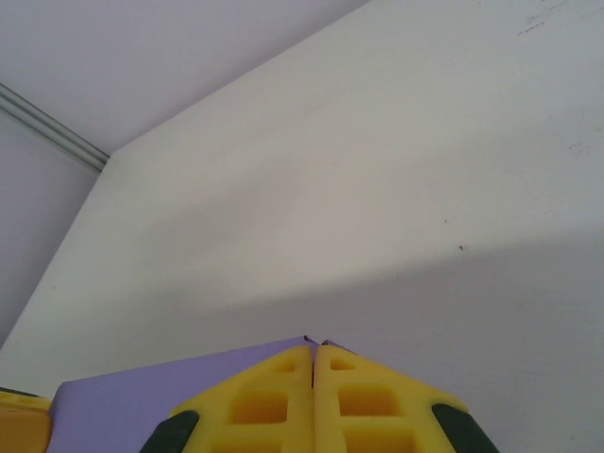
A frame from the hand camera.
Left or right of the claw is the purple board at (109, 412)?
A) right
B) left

B

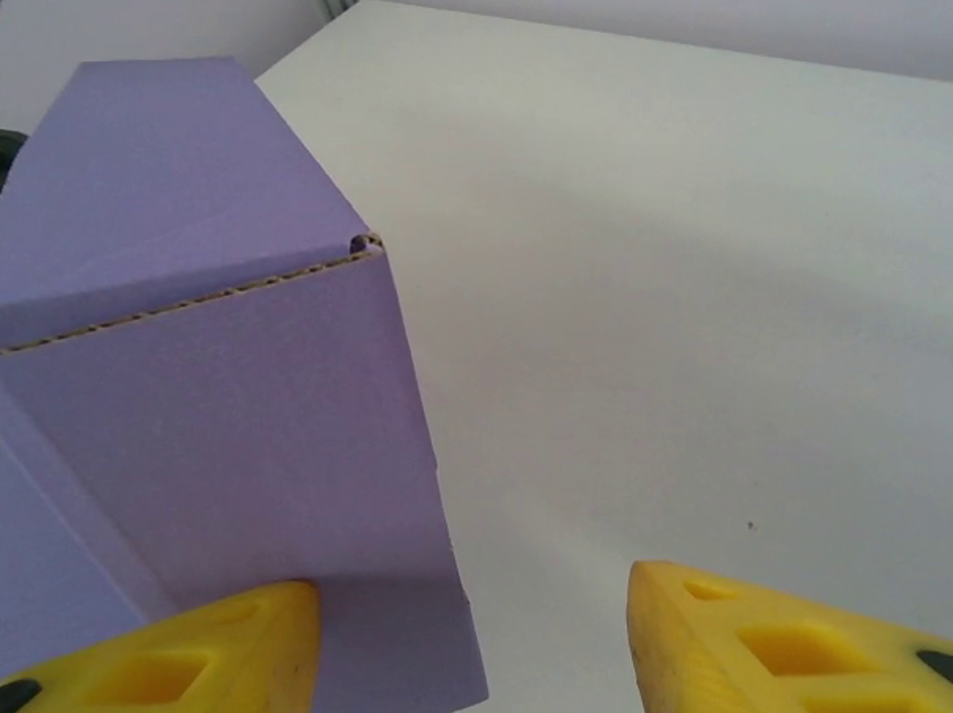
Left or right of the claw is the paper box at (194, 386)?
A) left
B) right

A

